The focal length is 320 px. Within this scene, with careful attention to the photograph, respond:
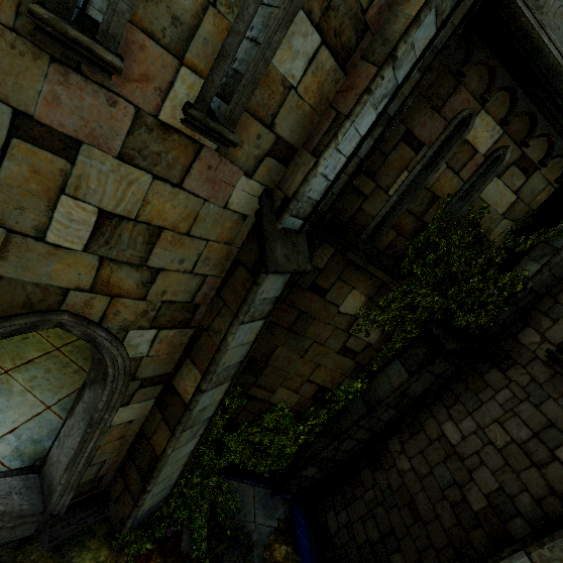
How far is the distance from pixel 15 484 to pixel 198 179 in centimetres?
551

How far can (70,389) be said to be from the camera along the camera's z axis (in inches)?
269

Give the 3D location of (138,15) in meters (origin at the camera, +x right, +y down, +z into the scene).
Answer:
(-0.96, -1.79, 2.23)

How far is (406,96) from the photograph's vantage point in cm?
443

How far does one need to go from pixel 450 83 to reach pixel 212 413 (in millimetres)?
6240

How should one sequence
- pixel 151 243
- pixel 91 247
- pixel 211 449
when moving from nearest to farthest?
pixel 91 247 → pixel 151 243 → pixel 211 449

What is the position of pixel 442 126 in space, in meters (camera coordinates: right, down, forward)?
(2.52, -2.42, 5.10)

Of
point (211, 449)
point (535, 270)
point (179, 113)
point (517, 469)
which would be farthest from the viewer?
point (211, 449)

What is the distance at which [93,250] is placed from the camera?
296 cm

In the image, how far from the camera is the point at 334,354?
22.1 ft

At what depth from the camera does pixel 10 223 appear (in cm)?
258

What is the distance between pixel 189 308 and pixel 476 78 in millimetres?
5328

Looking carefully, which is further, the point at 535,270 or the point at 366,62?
the point at 535,270

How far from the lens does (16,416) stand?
586 centimetres

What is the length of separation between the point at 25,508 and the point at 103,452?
138 centimetres

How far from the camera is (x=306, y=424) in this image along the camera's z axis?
706cm

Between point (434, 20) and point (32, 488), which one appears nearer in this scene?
point (434, 20)

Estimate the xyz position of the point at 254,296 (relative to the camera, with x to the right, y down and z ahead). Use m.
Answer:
(-0.33, 0.18, 3.93)

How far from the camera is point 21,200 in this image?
2530 mm

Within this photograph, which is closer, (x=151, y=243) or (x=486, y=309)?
(x=151, y=243)

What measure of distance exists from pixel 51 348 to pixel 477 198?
9366 mm

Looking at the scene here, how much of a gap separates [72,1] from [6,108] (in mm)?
822

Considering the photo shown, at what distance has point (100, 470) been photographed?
505 cm
